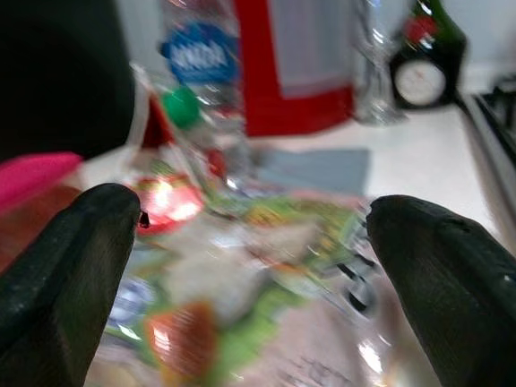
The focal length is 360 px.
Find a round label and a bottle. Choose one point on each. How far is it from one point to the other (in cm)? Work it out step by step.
Round label: at (419, 81), depth ≈ 46.3 cm
Bottle: at (427, 60), depth ≈ 45.1 cm
Gap in the image plane ≈ 2.5 cm
Depth gap = 46.3 − 45.1 = 1.2 cm
Distance = √(gap in the image plane² + depth gap²) = √(2.5² + 1.2²) = 2.8 cm
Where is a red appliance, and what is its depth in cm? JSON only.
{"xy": [292, 1], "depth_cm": 42.5}
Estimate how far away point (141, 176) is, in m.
0.239
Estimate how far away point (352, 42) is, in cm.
47.6
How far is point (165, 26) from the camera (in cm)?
28.2
